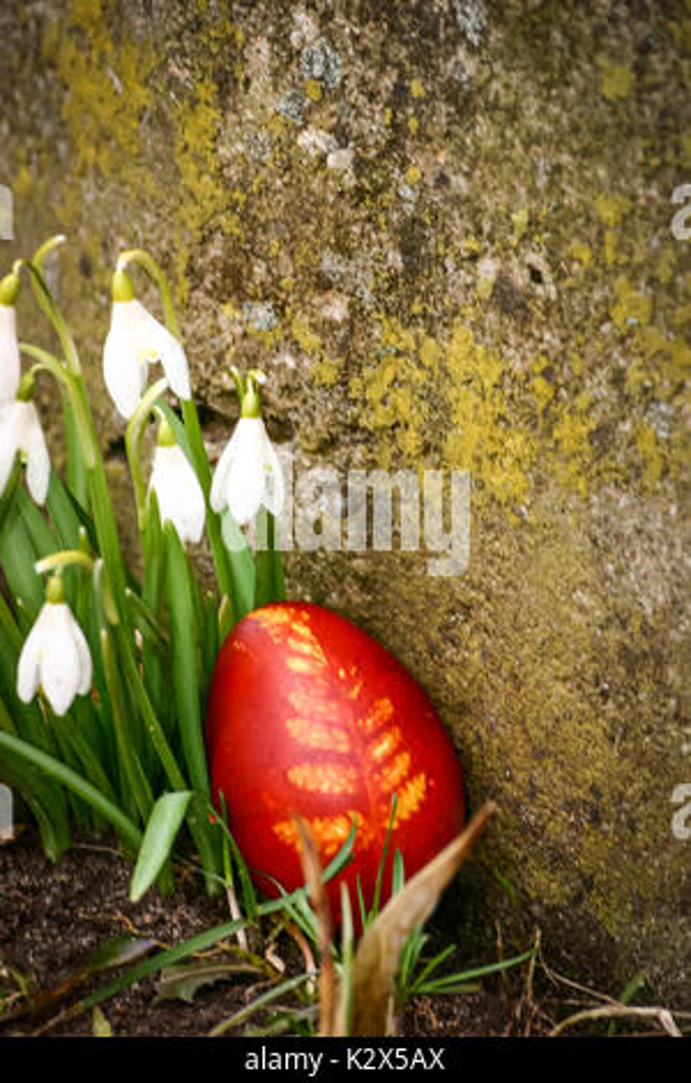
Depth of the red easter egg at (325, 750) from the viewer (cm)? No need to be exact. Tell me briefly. The camera sees the red easter egg at (325, 750) at a depth of 35 cm.
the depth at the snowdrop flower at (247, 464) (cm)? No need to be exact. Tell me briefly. In camera coordinates, the snowdrop flower at (247, 464) has a depth of 34 cm.
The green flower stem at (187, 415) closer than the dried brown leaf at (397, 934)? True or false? False.
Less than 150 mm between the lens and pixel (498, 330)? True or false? False.
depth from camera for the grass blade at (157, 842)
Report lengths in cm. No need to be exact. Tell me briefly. In this image, the depth of the grass blade at (157, 842) is roughly 33 cm.
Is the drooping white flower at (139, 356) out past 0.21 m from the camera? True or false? True.
